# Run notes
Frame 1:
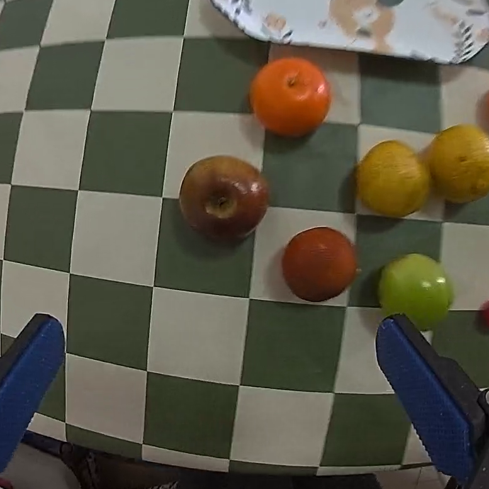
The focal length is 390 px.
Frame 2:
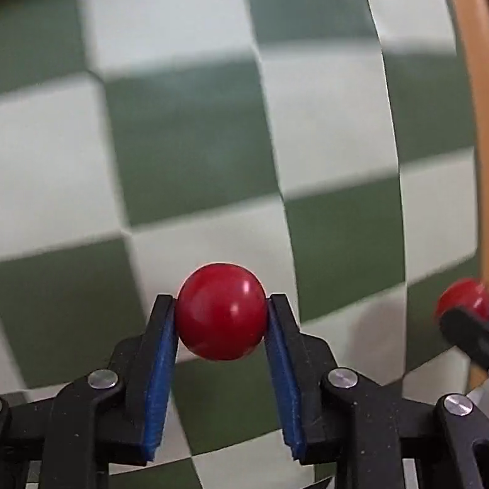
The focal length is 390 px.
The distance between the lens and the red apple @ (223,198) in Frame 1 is 0.254 m.
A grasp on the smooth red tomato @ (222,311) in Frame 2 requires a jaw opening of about 0.029 m.
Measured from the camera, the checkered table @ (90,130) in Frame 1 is 0.319 m away.
